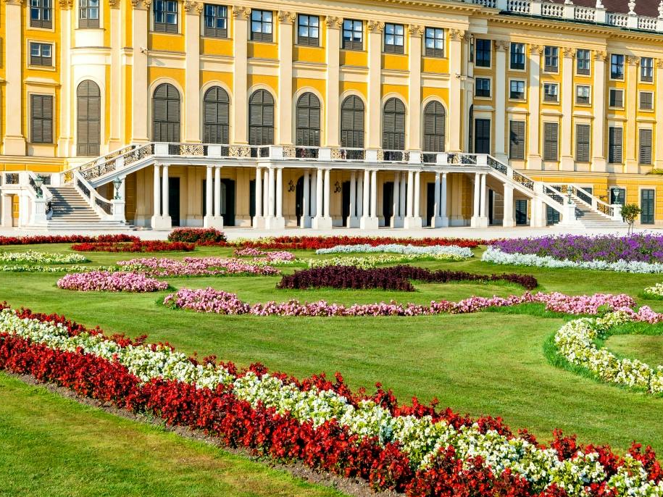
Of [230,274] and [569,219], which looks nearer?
[230,274]

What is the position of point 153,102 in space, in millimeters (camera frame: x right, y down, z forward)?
(-8998, -7402, 60354)

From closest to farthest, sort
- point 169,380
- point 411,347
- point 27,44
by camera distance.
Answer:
point 169,380 < point 411,347 < point 27,44

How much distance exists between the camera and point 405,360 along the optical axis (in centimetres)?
1624

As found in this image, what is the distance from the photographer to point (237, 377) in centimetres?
1300

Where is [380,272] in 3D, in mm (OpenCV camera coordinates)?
(1115, 526, 26733)

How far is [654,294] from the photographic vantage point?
24.6 m

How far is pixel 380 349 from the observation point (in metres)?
17.2

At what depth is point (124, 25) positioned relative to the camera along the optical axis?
195 feet

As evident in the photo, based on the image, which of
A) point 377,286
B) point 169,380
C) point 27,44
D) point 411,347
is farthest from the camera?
point 27,44

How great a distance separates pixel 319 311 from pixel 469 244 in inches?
954

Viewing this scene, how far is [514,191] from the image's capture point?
69.8 metres

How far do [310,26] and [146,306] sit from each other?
44.4 meters

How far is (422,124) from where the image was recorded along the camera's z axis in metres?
68.1

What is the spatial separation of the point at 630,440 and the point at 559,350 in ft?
17.1

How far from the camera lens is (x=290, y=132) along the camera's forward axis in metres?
63.7

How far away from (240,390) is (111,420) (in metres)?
1.35

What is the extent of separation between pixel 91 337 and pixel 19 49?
151ft

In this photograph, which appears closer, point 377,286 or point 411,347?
point 411,347

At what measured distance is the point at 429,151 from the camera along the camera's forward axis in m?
67.1

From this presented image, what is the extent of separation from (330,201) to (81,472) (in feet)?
180

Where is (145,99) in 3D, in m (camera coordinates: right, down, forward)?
(-9.31, -7.47, 59.77)
